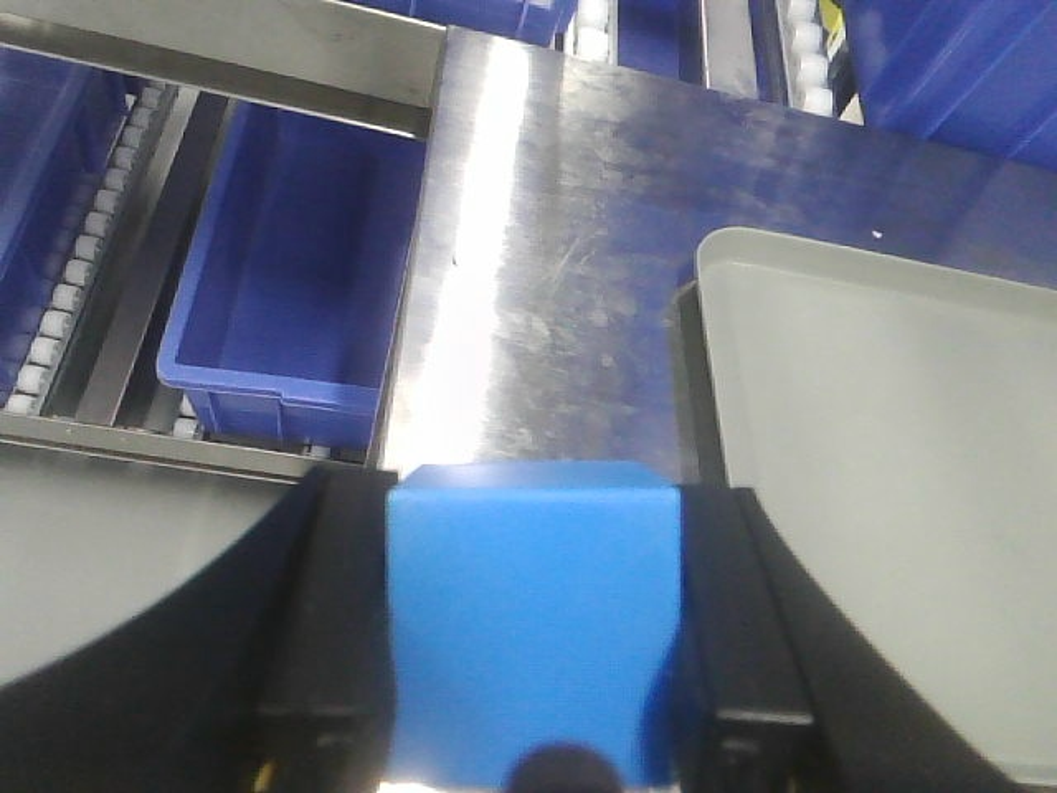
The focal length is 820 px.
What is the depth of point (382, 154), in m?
1.25
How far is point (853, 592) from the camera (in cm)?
31.1
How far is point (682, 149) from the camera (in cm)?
47.1
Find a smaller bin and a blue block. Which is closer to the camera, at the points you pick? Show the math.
Smaller bin: at (289, 289), depth ≈ 105.5 cm
Blue block: at (529, 570), depth ≈ 9.2 cm
Depths: 9.2 < 105.5
Answer: blue block
